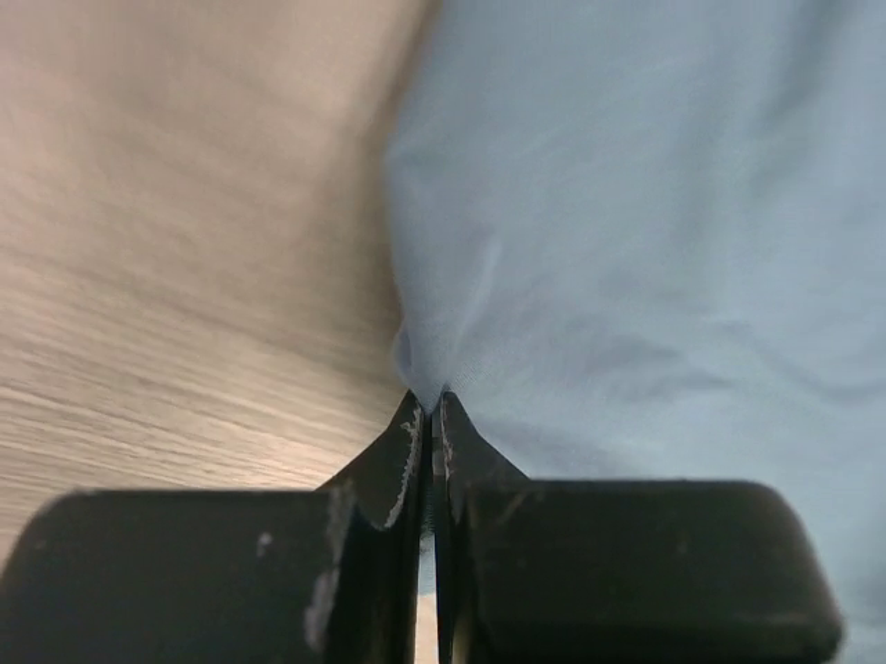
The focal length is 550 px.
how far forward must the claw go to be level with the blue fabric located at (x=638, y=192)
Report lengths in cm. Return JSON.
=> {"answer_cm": 7.7}
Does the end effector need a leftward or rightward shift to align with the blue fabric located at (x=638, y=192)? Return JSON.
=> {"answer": "right"}
